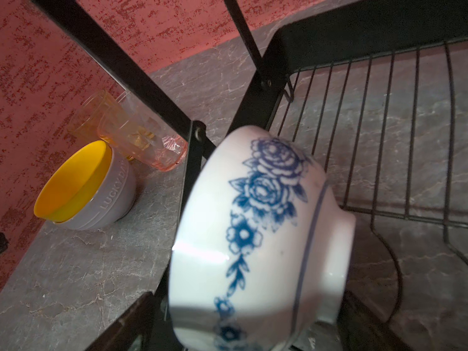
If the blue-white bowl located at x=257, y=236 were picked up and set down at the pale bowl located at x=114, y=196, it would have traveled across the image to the left.
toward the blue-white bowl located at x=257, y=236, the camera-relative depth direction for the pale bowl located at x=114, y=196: closer
